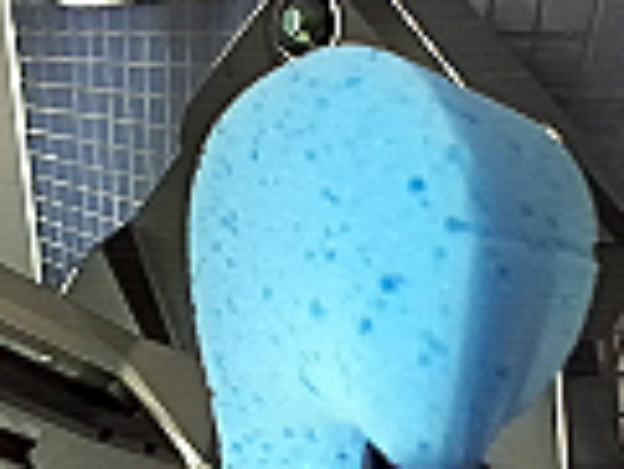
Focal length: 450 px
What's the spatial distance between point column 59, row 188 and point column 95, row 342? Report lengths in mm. 876
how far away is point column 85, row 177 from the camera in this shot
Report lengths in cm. 99.9
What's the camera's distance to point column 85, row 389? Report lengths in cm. 32.6
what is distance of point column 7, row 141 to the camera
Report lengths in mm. 1048
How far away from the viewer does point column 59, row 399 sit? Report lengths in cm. 30.0
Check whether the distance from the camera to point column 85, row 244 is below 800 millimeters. no
